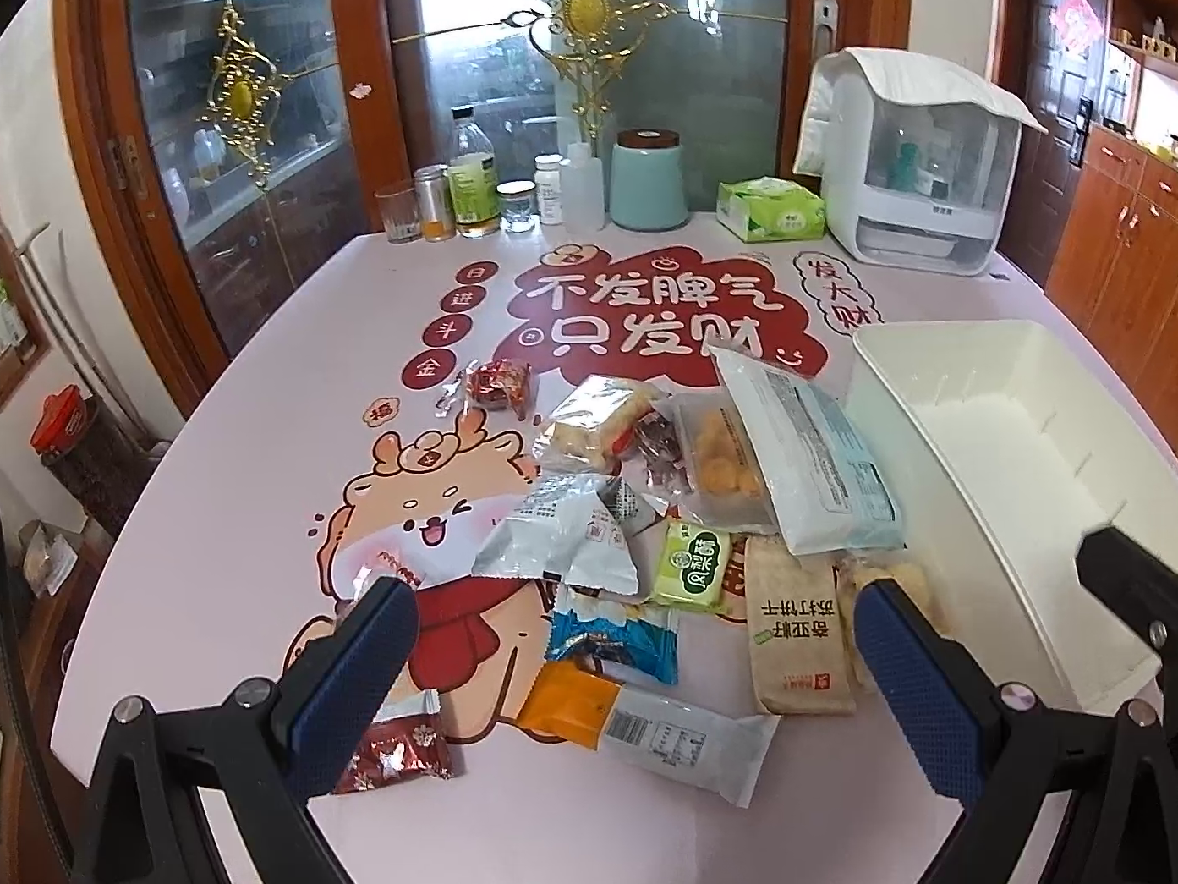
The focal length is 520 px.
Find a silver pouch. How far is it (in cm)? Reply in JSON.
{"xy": [562, 540], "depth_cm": 28.2}
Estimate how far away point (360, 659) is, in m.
0.080
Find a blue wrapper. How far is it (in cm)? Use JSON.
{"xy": [613, 637], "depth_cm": 25.7}
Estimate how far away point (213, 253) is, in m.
1.084
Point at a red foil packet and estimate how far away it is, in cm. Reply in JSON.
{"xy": [397, 747], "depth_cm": 22.5}
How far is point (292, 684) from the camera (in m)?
0.066
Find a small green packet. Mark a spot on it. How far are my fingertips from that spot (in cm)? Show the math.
Where the fingertips would meet: at (629, 571), depth ≈ 13.1 cm
Small green packet: at (691, 567), depth ≈ 30.3 cm
Ahead = object depth - fingertip depth = 30.3 - 13.1 = 17.2 cm
Right of the fingertips ≈ 3.7 cm
Down from the fingertips ≈ 4.4 cm
Straight-line distance = sqrt(ahead^2 + right^2 + down^2) = sqrt(17.2^2 + 3.7^2 + 4.4^2) = 18.1 cm
